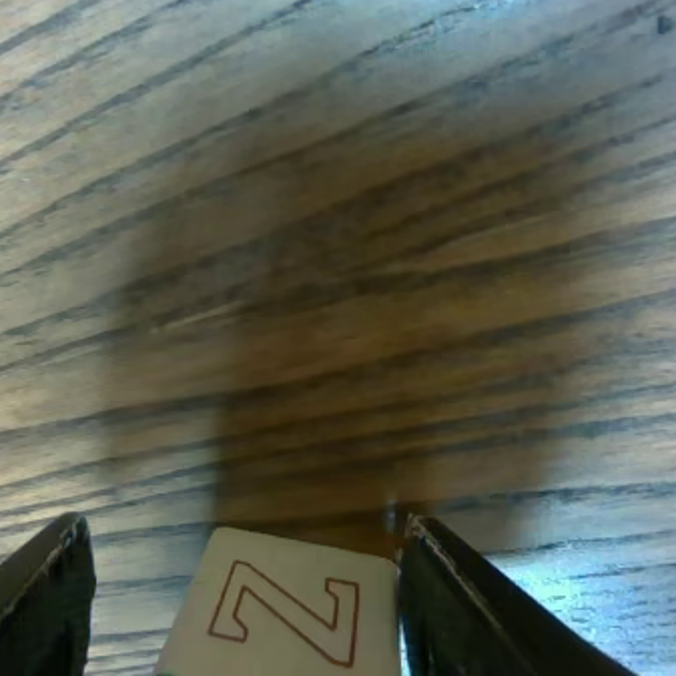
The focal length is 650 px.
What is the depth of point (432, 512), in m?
0.10
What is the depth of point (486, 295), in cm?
8.7
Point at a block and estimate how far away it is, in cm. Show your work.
Position in the image: (285, 614)
Edge pixels: (185, 601), (394, 601)
Span in pixels = 394 - 185 = 209 px
Actual span ≈ 2.9 cm
Depth = focal length · actual span / span in pixels = 650 · 2.9 / 209 = 9.0 cm
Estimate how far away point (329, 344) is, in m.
0.09
